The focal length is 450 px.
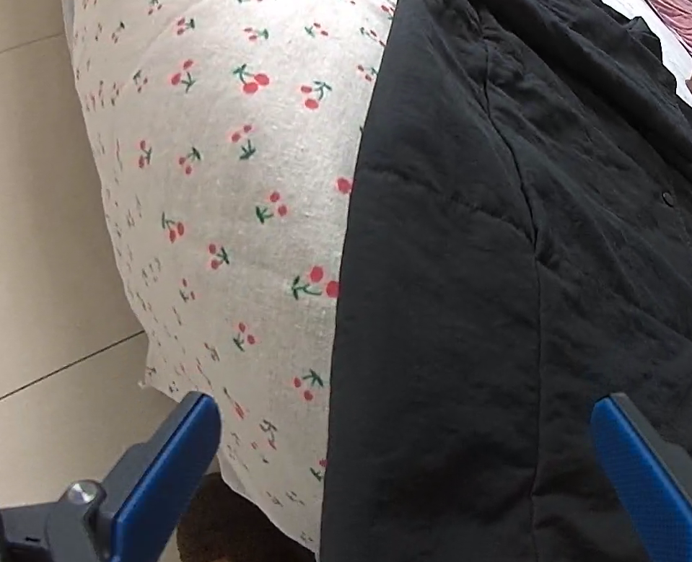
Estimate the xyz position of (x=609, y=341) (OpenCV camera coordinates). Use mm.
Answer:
(116, 28, 171)

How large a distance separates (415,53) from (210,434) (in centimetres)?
18.5

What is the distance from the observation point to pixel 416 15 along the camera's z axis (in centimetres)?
21.3

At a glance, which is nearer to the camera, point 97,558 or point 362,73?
point 97,558

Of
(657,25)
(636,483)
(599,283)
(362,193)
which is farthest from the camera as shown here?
(657,25)

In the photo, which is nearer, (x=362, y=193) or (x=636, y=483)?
(x=636, y=483)

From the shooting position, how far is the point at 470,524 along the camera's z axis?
0.371 feet

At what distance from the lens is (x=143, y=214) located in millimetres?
195

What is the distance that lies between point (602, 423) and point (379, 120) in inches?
5.19

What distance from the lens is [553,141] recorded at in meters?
0.252

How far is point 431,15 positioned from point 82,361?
0.557 meters

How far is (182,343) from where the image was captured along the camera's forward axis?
8.17 inches

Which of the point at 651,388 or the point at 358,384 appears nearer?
the point at 358,384

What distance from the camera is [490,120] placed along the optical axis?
210mm

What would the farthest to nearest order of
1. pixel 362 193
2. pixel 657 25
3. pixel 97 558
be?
pixel 657 25 → pixel 362 193 → pixel 97 558

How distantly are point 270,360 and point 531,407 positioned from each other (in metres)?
0.095

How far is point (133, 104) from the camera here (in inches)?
7.53

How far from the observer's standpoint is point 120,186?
0.680ft

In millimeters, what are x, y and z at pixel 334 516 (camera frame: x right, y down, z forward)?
(-5, 62, 106)

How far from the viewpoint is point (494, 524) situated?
0.378 feet

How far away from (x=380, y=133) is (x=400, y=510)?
0.129m

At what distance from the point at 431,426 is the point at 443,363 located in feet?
0.065

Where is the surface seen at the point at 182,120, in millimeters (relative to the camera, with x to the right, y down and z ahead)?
(-72, -69, 176)
